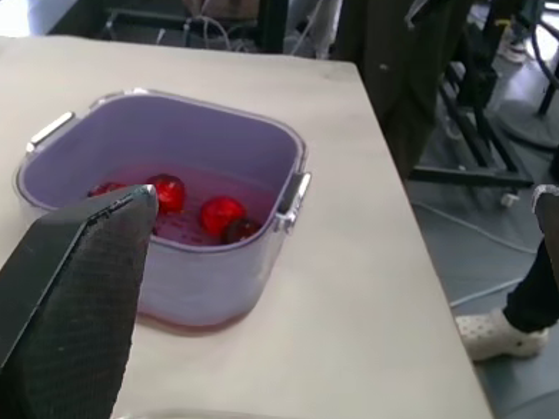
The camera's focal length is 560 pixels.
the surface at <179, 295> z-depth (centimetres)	30.6
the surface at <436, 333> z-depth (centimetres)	36.0
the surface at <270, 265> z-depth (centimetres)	34.9
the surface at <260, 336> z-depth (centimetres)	33.8
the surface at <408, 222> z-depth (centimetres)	44.5
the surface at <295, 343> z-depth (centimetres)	33.7
